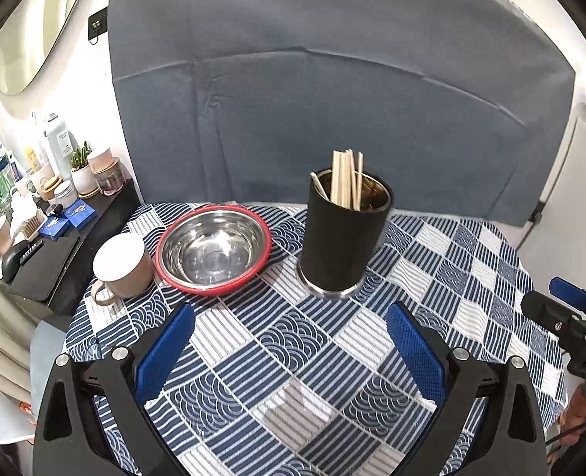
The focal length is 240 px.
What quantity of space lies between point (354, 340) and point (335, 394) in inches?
3.32

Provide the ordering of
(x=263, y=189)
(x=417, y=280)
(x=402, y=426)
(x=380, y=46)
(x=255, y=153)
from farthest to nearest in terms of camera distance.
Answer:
(x=263, y=189) > (x=255, y=153) > (x=417, y=280) > (x=380, y=46) > (x=402, y=426)

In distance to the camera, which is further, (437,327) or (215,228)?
(215,228)

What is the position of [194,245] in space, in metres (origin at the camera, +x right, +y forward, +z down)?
(-0.167, 0.381, 0.013)

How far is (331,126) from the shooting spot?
38.9cm

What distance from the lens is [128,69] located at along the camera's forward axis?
28.2 cm

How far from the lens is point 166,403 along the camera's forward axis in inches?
8.48

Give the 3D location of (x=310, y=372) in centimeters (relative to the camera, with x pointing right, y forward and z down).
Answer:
(2.3, 27.2, 17.3)

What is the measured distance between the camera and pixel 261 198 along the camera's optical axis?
503mm

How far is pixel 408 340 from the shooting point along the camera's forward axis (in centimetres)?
8.7

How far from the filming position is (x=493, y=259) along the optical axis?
0.435 m

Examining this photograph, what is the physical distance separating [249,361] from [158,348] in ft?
0.783

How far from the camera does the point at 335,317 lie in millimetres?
332

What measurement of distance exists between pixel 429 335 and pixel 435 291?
0.361 metres

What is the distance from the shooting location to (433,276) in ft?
1.299

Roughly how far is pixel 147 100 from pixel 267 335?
464mm

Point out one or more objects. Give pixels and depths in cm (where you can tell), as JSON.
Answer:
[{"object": "grey backdrop", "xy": [329, 101], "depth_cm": 35.5}, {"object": "black shelf", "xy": [50, 260]}, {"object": "chequered blue tablecloth", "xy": [290, 371], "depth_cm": 27.2}, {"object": "black cylindrical holder", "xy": [343, 240], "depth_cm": 28.5}, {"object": "beige mug", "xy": [122, 265], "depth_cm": 28.6}]

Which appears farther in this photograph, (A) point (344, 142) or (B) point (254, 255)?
(A) point (344, 142)
